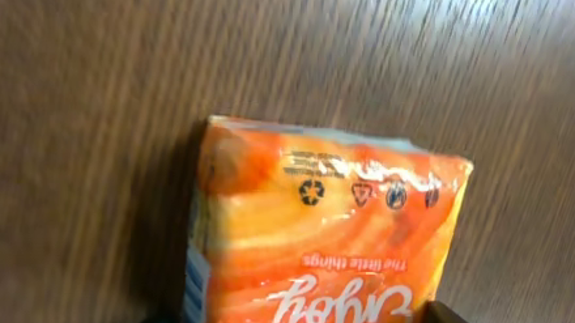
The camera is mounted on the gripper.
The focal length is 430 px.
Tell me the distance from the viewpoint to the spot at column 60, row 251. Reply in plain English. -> The camera sees the spot at column 60, row 251 at a depth of 9.3 cm.
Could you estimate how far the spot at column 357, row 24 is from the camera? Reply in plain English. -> The spot at column 357, row 24 appears at a camera distance of 10.2 cm.
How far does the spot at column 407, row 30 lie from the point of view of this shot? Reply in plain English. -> Looking through the camera, the spot at column 407, row 30 is about 10.6 cm away.
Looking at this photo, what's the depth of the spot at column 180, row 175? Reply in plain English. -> The z-distance from the camera to the spot at column 180, row 175 is 9.7 cm.
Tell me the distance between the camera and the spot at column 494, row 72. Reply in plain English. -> The spot at column 494, row 72 sits 11.7 cm from the camera.
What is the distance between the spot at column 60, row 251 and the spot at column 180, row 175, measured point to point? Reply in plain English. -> The distance separating the spot at column 60, row 251 and the spot at column 180, row 175 is roughly 3.0 cm.
